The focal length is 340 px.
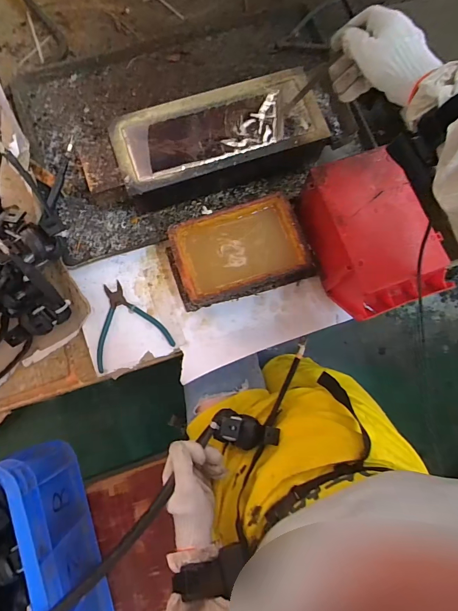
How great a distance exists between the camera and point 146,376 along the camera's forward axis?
4.448 ft

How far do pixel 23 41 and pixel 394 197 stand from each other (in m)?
0.783

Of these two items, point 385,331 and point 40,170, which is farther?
point 385,331

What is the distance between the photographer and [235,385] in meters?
0.595

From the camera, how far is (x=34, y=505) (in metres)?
0.479

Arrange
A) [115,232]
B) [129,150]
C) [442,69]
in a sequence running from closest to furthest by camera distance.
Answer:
[442,69]
[129,150]
[115,232]

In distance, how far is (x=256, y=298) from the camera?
0.583m

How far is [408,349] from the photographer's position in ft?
4.842

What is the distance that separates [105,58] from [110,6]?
0.155 m

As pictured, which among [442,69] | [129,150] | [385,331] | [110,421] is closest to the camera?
[442,69]

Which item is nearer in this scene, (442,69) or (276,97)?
(442,69)

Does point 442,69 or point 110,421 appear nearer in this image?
point 442,69

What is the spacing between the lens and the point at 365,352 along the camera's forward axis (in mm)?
1587

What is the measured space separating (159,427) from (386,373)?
1.036 metres

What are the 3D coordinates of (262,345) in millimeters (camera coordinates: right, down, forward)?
(55, 66, 563)

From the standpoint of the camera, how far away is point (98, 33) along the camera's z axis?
27.52 inches

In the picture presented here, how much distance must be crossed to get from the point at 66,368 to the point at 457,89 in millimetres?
648

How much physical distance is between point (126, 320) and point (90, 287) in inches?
3.47

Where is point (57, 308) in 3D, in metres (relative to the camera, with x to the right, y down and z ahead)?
(-0.270, 0.004, 0.533)

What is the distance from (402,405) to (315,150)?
4.268 ft

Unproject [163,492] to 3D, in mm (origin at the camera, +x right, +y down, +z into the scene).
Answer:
(-90, 256, 463)

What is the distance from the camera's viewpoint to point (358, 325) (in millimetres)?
1571

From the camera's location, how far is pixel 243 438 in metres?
0.505
